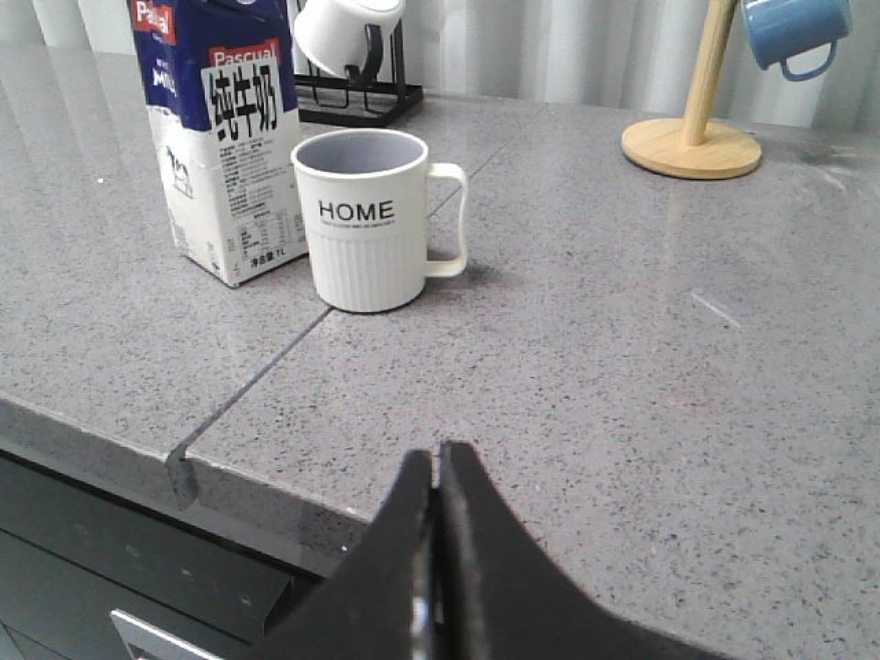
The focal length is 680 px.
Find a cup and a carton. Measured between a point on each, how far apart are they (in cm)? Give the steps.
Cup: at (362, 178), depth ≈ 38.3 cm
Carton: at (215, 58), depth ≈ 38.7 cm
Difference in the image plane ≈ 10.8 cm
Depth difference = 38.7 - 38.3 = 0.4 cm
Distance = sqrt(difference in the image plane^2 + depth difference^2) = sqrt(10.8^2 + 0.4^2) = 10.8 cm
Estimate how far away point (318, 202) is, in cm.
39.8
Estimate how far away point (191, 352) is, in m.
0.41
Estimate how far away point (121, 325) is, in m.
0.44
